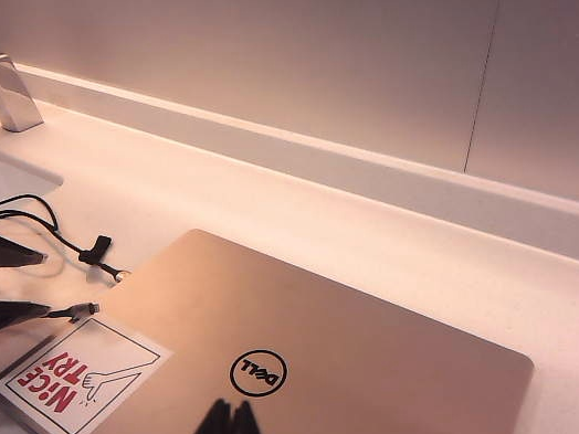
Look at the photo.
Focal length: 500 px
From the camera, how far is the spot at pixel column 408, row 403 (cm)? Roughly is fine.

33 cm from the camera.

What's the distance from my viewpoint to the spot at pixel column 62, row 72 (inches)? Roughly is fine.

About 32 in from the camera.

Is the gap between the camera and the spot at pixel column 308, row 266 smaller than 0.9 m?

Yes.

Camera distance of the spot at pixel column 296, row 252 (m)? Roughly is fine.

The spot at pixel column 296, row 252 sits about 0.50 m away.

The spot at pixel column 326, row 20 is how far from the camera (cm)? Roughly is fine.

The spot at pixel column 326, row 20 sits about 51 cm away.

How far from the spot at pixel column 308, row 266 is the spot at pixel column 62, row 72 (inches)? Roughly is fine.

Best guess: 23 in.

